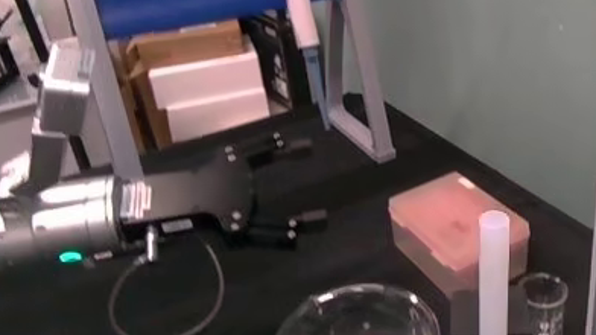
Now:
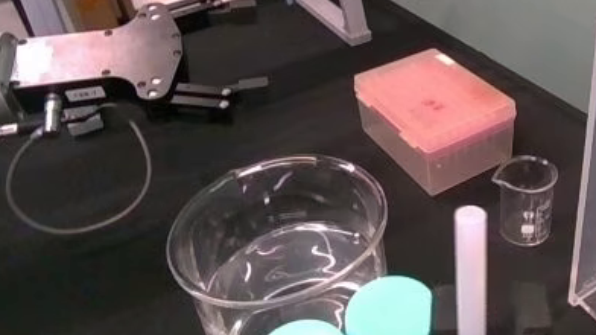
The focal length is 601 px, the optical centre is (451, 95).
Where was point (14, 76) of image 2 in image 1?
[122, 213]
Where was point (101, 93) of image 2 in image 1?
[189, 225]
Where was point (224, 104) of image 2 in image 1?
[291, 234]
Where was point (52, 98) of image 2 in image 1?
[151, 230]
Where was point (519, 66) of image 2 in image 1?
[524, 169]
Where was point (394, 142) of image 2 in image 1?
[425, 259]
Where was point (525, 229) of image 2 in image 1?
out of view
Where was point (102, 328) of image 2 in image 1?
out of view
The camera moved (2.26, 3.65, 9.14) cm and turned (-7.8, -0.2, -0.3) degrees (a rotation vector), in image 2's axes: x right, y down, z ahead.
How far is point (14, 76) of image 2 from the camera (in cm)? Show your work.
In image 1: (122, 213)
Lens distortion: small
With the camera's turn undone = (122, 213) rotated by (7.8, 0.2, 0.3) degrees = (130, 128)
Disparity in x = 130 − 14 = 116 px
Pixels from centre = 130 − 451 = -321 px
Depth = (focal length × move right − pixels from centre × move ahead) / disparity = (601 × 2.26 − (-321) × 9.14) / 116 = (1358.26 − (-2933.94)) / 116 = 4292.2 / 116 = 37.0 cm
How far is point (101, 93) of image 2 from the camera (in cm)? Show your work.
In image 1: (189, 225)
Lens distortion: small
With the camera's turn undone = (189, 225) rotated by (7.8, 0.2, 0.3) degrees = (196, 140)
Disparity in x = 196 − 101 = 95 px
Pixels from centre = 196 − 451 = -255 px
Depth = (focal length × move right − pixels from centre × move ahead) / disparity = (601 × 2.26 − (-255) × 9.14) / 95 = (1358.26 − (-2330.7)) / 95 = 3688.96 / 95 = 38.8 cm
